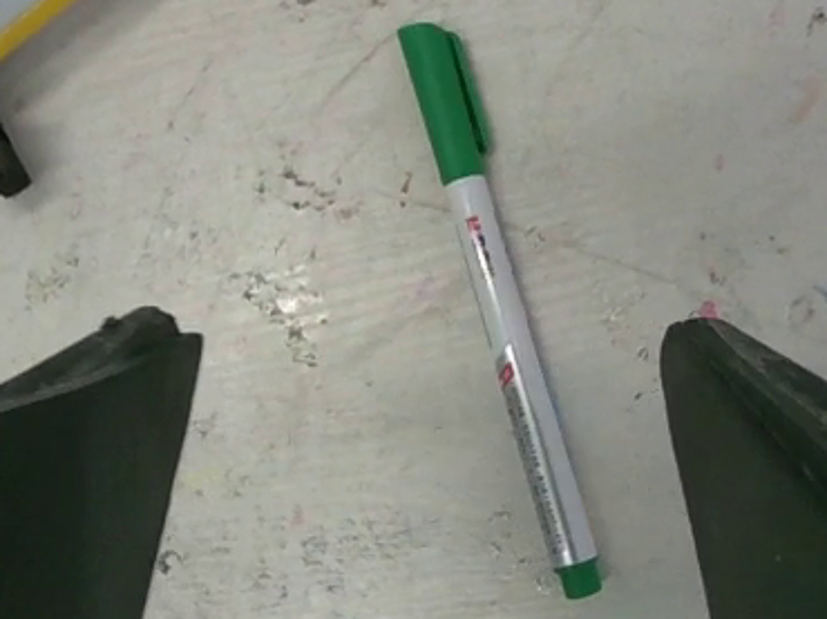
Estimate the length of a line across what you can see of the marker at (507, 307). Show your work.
Real size: about 14.2 cm
Edges: (426, 24), (590, 593)
Size in the image = sqrt((590 - 426)^2 + (593 - 24)^2) = 592 px
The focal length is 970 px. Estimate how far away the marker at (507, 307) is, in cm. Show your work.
Distance from the camera = focal length * real size / size in the image = 970 * 14.2 / 592 = 23.3 cm
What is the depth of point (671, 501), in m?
0.224
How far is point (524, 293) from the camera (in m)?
0.238
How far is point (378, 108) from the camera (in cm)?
25.3
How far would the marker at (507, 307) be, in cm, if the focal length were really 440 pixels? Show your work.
Distance from the camera = focal length * real size / size in the image = 440 * 14.2 / 592 = 10.6 cm
